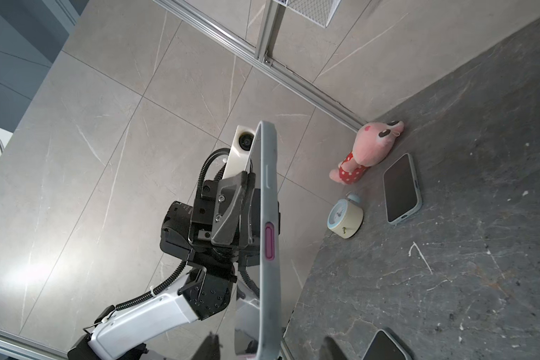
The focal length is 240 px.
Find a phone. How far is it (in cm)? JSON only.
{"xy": [401, 187], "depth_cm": 48.3}
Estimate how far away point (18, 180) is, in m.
0.659
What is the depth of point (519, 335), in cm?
23.8
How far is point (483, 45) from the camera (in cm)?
45.0
